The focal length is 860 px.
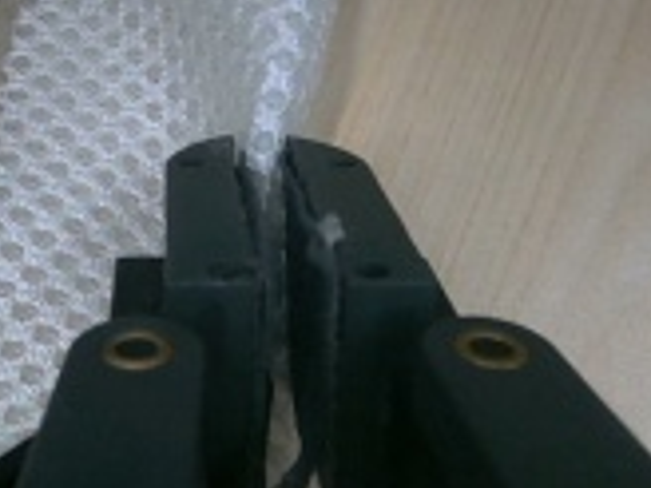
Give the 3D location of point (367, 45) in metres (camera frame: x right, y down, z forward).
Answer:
(0.006, -0.029, 0.128)

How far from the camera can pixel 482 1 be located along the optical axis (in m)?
0.133

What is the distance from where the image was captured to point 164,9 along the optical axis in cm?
11.0

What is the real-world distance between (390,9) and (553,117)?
1.11 inches

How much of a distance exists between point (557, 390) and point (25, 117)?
2.80 inches

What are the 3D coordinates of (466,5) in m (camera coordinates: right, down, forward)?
(0.021, -0.036, 0.132)

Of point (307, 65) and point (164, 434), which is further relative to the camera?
point (307, 65)

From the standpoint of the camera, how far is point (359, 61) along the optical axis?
4.93 inches

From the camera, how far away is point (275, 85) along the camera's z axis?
0.332 ft

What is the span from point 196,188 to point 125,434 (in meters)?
0.035

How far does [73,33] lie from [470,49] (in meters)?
0.058

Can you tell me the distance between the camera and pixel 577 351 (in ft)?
0.395

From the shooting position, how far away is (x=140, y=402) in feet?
0.202

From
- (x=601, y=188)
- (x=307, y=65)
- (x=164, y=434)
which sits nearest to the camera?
(x=164, y=434)

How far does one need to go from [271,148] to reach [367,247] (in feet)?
0.082

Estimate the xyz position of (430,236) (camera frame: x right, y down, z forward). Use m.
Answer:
(0.014, -0.001, 0.121)

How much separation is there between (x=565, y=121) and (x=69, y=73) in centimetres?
7.1

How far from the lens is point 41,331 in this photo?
95mm

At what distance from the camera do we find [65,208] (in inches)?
3.91

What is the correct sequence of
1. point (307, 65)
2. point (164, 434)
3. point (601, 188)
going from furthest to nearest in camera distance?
point (601, 188) > point (307, 65) > point (164, 434)

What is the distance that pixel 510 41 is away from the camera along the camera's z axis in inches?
5.18

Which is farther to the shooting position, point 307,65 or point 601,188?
point 601,188
